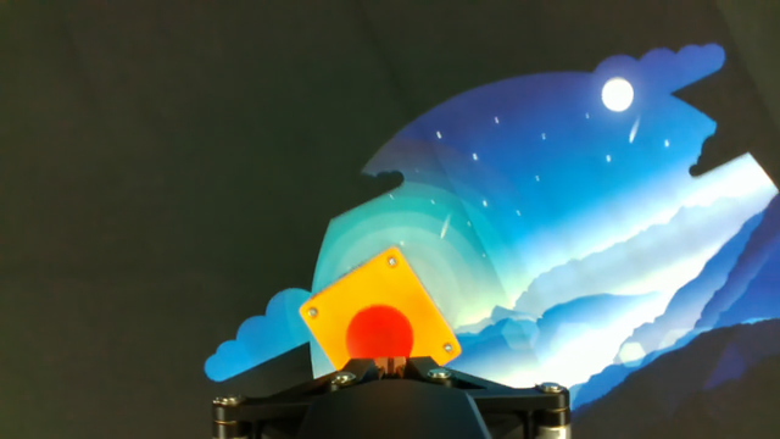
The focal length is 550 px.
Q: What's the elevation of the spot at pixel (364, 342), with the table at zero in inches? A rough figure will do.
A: ~3 inches.
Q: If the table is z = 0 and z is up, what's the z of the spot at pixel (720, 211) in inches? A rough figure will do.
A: ~0 inches.
